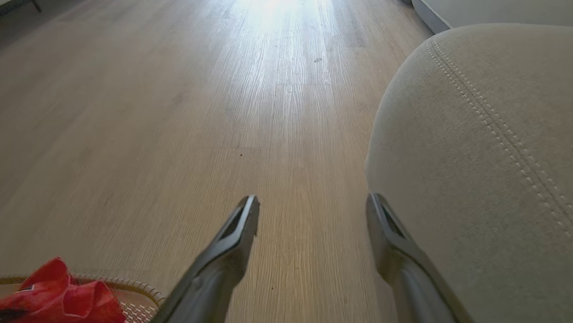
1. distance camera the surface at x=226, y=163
around 64.1 centimeters
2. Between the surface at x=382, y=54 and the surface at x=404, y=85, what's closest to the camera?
the surface at x=404, y=85
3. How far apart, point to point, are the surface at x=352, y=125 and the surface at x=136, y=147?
around 55.2 centimeters
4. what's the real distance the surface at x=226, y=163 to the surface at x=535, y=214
around 57.5 centimeters
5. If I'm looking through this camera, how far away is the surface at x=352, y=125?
around 71.1 centimeters
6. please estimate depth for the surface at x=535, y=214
around 14.0 centimeters
